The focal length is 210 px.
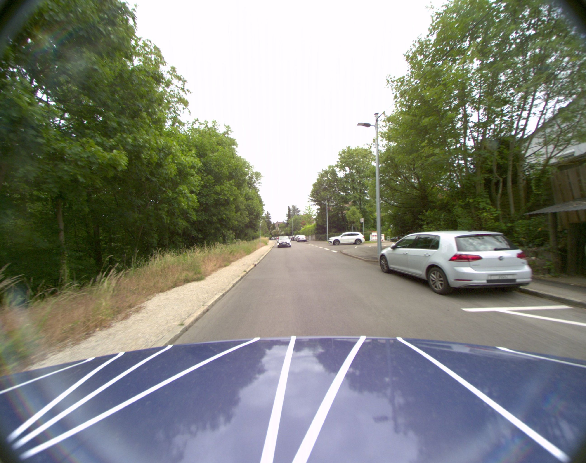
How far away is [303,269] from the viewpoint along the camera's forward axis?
9.51m

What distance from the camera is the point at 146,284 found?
6.47m

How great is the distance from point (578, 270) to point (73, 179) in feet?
42.2

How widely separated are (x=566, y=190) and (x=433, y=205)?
6149 mm

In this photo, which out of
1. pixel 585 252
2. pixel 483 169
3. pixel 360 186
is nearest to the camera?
pixel 585 252

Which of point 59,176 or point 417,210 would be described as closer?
point 59,176

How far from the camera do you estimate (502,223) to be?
7614 millimetres

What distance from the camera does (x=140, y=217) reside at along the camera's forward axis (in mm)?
9529

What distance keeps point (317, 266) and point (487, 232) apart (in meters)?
6.87

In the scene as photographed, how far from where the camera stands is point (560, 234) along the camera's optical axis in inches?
259

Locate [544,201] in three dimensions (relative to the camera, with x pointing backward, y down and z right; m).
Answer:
(-6.59, -1.03, 8.00)

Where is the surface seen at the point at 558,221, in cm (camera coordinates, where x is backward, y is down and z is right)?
(-581, -35, 745)

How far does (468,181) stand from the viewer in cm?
819

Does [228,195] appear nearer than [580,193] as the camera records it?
No

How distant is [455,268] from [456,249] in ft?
1.45

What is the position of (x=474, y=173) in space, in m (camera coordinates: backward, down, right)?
(-8.93, -2.63, 7.82)

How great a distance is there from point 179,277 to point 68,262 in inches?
169

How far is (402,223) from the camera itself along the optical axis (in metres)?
14.7

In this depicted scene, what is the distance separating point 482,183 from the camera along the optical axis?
763 centimetres

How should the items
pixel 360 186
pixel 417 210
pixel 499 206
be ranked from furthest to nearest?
pixel 360 186 → pixel 417 210 → pixel 499 206

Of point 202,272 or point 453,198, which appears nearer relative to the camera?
point 202,272

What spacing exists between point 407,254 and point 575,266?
438cm

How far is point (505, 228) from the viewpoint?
714 cm
